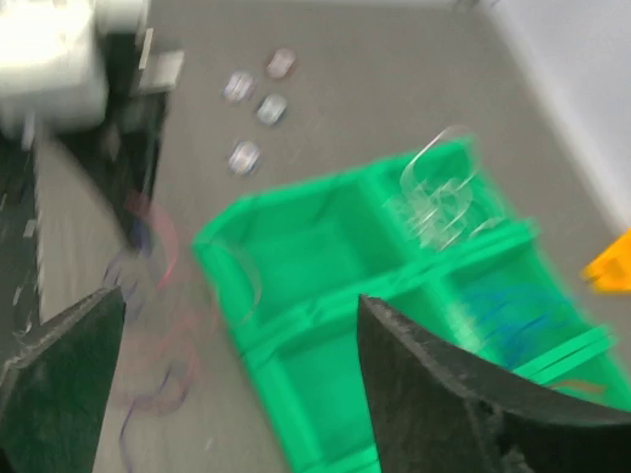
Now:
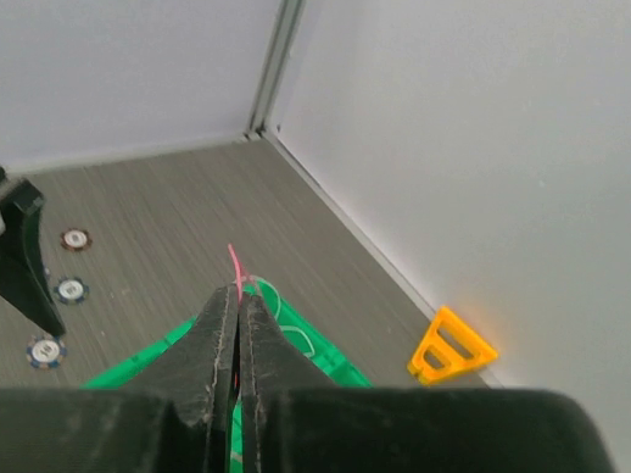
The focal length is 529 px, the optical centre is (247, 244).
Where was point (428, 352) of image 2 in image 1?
[614, 260]
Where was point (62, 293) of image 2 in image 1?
[260, 116]
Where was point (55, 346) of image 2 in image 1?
[249, 161]
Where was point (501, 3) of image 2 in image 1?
out of view
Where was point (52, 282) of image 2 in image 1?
[254, 101]
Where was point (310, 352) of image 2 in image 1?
[496, 218]
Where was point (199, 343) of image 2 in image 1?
on the gripper
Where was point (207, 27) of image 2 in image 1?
out of view
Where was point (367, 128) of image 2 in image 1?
[617, 7]
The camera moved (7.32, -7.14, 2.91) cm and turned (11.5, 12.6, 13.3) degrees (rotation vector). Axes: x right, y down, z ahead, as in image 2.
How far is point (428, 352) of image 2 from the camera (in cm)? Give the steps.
Same point in image 1: (614, 260)
Lens distortion: small
Corrected for the turn = (614, 260) rotated by (-11.5, -12.6, -13.3) degrees = (472, 295)
Parallax in y = 295 − 352 = -57 px
Pixels from centre = 295 − 244 = 51 px
Depth = (focal length × move down − pixels from centre × move ahead) / parallax = (529 × (-7.14) − 51 × 2.91) / (-57) = (-3777.06 − 148.41) / (-57) = -3925.47 / (-57) = 68.9 cm
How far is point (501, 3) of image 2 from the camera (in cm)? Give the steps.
Same point in image 1: out of view, so can't triangulate
Depth ≈ 59.5 cm
